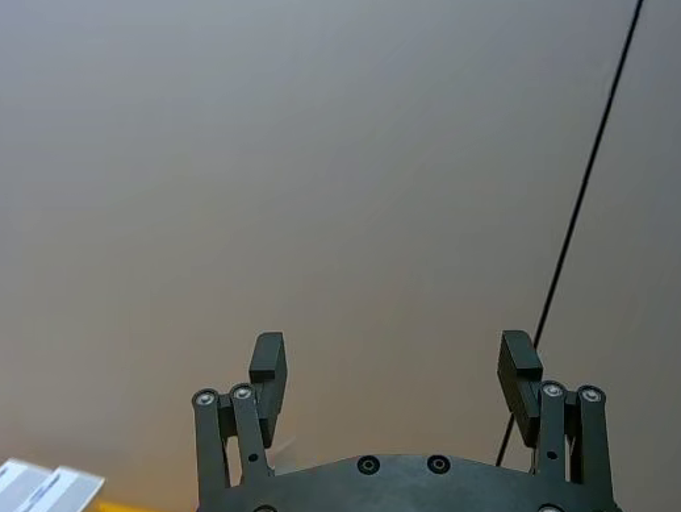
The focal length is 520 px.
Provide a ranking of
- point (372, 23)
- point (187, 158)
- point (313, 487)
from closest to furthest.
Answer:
1. point (313, 487)
2. point (372, 23)
3. point (187, 158)

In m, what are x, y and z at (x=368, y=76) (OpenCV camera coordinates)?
(0.019, -0.119, 0.339)

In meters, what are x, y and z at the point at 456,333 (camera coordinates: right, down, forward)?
(0.085, 0.056, 0.374)

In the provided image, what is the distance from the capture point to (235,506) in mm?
113

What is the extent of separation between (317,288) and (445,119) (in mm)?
147

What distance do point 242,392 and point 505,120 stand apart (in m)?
0.271

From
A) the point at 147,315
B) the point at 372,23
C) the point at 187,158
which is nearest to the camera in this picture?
the point at 372,23

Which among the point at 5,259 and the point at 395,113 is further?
the point at 5,259

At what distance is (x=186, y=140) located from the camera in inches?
13.92

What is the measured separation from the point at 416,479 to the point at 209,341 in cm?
28.9

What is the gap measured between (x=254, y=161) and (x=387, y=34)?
0.399ft

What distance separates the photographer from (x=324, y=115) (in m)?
0.346

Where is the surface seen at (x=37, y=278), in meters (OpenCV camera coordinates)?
(-0.218, 0.016, 0.378)

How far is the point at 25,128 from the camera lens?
35.6cm

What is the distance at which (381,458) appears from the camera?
0.122m

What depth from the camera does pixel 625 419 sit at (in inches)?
14.98

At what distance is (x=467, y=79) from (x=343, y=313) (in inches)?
7.18

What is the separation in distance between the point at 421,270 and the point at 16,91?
301 mm

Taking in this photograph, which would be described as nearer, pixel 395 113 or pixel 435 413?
pixel 395 113

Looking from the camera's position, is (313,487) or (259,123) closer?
(313,487)

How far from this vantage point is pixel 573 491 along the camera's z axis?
0.361ft

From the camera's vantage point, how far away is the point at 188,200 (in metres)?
0.362

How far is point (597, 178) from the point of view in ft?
1.132
